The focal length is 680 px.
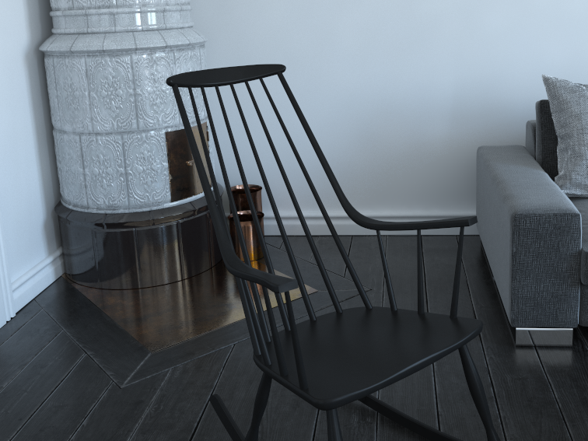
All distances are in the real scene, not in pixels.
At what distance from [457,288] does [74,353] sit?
1.45m

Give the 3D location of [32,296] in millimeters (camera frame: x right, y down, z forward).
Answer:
(-1098, 314, 2974)

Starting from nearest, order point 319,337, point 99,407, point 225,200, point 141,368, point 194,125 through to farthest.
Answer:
1. point 319,337
2. point 99,407
3. point 141,368
4. point 194,125
5. point 225,200

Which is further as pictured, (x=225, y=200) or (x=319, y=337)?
(x=225, y=200)

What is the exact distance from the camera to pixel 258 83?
11.0 ft

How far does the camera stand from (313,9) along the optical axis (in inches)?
126

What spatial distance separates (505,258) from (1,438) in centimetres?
166

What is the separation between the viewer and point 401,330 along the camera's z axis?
1746mm

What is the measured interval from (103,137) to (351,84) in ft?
3.95

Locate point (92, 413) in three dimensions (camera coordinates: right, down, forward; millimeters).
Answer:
(-601, 571, 2155)

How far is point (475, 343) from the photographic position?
2413mm

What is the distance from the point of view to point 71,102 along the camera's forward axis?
9.31ft

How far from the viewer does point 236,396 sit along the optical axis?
2.19m

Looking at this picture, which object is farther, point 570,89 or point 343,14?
point 343,14

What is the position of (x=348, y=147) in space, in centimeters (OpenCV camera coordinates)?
(27, -36, 340)

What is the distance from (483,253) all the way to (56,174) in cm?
200

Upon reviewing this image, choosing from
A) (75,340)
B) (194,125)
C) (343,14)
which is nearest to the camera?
(75,340)

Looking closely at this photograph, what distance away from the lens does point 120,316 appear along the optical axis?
277 cm

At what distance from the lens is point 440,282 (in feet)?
9.53

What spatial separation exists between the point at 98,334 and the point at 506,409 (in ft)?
4.85

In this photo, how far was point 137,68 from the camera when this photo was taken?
9.08 ft

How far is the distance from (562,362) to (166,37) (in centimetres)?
193
